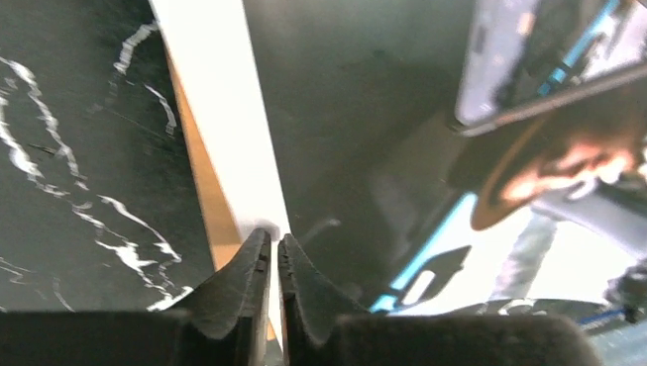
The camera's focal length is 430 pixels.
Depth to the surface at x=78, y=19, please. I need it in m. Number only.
0.083
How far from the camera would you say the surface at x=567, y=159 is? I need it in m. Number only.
0.174
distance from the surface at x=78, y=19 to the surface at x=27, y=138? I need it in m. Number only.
0.036
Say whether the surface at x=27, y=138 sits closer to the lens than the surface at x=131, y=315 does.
no
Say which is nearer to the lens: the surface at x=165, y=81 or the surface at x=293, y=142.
surface at x=165, y=81
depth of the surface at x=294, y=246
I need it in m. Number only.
0.125
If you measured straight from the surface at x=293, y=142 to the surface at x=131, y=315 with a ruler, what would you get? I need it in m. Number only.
0.096
